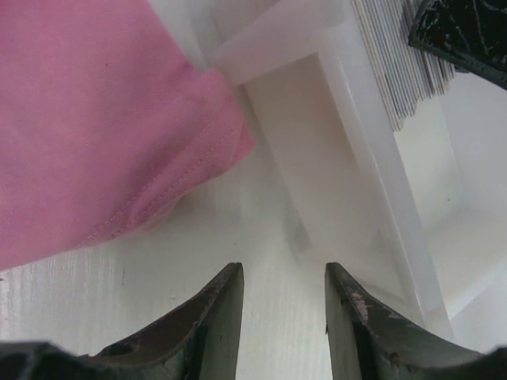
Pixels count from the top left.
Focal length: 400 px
- Distance from the jaw tips to the pink cloth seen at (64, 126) along the approach axis (centimetres)?
- 2.9 centimetres
- am i left of the pink cloth
- nope
